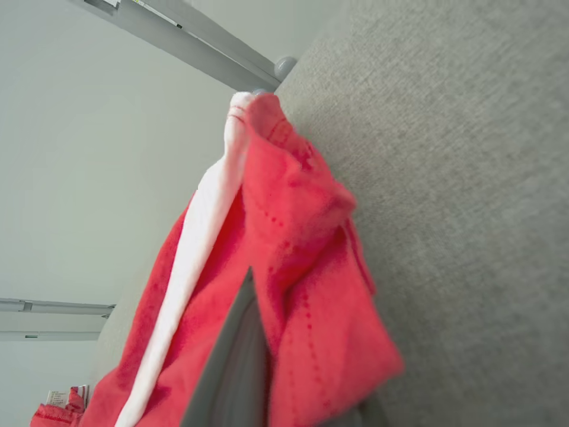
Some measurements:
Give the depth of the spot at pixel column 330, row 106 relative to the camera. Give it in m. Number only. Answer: 0.160
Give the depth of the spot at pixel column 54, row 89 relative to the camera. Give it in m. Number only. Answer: 0.434
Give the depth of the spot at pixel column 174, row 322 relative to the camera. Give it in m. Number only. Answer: 0.150
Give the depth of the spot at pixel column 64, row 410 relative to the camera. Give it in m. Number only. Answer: 0.375
